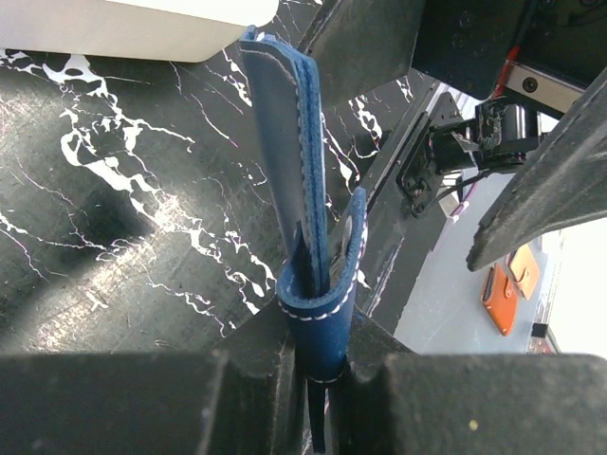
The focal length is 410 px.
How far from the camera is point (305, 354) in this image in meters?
0.080

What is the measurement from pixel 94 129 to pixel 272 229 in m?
0.159

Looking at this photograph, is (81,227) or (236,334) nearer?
(236,334)

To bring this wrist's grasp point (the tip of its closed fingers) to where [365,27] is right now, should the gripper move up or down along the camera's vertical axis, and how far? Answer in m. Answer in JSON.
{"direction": "up", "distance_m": 0.090}

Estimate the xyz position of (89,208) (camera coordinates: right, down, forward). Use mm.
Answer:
(-137, -12, 268)

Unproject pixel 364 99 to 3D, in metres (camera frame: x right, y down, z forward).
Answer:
(0.070, -0.147, 0.467)

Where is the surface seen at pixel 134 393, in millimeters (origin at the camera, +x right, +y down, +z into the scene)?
(-13, 13, 32)

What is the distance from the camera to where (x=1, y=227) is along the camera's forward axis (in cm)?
23.7

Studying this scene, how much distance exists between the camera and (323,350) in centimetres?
7.8

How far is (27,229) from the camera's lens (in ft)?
0.804

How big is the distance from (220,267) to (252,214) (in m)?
0.054

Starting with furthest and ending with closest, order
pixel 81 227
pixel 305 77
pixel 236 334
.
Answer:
pixel 81 227, pixel 236 334, pixel 305 77

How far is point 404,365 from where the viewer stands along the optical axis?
35 millimetres

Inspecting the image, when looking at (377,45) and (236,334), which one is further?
(377,45)

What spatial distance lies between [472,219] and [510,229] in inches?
22.82

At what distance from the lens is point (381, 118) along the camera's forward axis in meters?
0.489

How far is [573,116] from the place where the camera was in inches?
3.55

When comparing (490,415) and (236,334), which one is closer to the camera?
(490,415)

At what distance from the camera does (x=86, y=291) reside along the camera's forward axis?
0.865 feet

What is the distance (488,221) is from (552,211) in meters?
0.028

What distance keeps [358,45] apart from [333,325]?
0.367ft

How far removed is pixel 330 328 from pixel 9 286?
9.37 inches

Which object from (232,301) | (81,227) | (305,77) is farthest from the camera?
(232,301)

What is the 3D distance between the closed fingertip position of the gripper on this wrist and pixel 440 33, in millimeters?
111

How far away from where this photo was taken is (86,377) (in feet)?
0.109

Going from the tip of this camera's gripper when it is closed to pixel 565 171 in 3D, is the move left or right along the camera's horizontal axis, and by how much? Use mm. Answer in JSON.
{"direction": "right", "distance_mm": 56}

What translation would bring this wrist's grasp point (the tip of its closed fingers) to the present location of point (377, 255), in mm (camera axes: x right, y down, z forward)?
(80, 13, 317)
